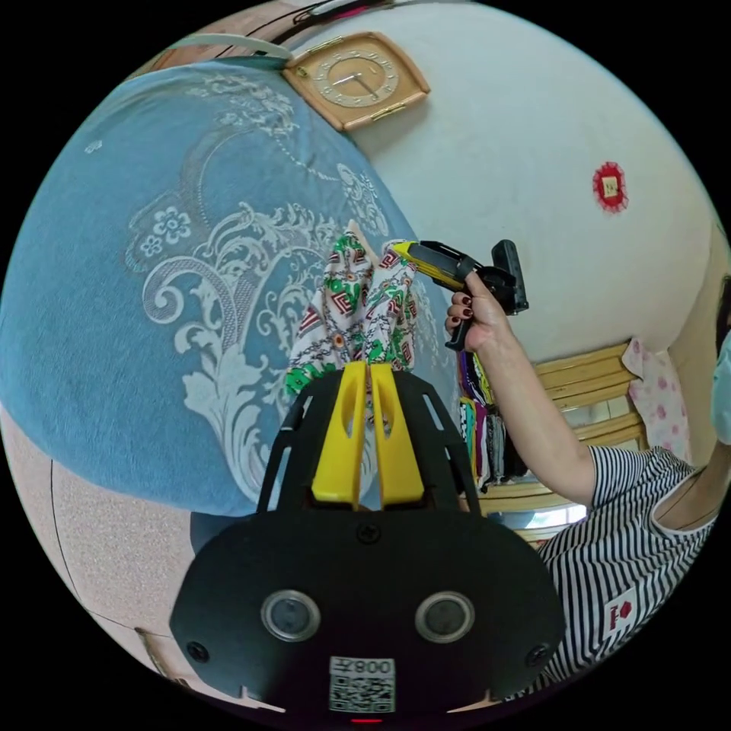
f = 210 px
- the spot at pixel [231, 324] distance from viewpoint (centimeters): 20.1
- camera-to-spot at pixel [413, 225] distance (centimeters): 102.2
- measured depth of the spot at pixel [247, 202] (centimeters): 22.7
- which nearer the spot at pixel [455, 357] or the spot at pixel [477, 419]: spot at pixel [477, 419]
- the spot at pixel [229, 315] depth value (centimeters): 20.0
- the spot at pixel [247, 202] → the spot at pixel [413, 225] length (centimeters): 106.6
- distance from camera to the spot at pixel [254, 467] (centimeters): 18.8
